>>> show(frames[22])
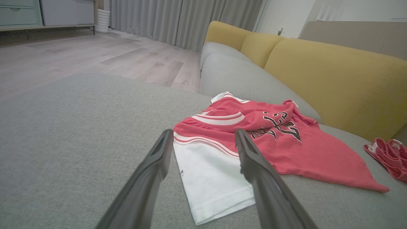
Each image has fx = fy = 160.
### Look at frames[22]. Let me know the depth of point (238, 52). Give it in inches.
80.6

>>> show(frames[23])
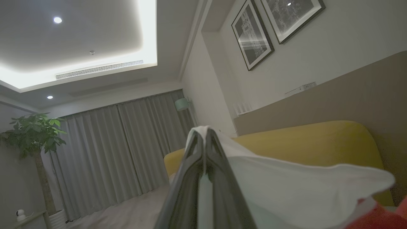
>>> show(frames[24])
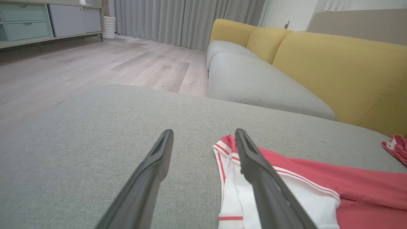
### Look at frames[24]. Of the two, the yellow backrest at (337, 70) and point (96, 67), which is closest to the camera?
yellow backrest at (337, 70)

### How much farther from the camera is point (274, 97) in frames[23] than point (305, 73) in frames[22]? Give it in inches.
24.5

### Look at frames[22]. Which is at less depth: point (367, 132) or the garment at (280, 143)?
garment at (280, 143)

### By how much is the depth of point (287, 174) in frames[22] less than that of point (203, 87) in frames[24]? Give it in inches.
51.7

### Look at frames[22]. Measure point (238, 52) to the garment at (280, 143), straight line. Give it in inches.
79.2

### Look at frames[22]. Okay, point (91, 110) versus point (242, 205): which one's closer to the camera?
point (242, 205)

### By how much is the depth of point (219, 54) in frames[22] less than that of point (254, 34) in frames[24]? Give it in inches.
32.6

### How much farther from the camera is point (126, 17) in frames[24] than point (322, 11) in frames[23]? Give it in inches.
85.8

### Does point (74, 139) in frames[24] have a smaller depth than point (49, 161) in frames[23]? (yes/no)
Yes.

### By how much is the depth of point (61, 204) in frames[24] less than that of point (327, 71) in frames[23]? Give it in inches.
36.5

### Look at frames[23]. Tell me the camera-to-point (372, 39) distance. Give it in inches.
32.4

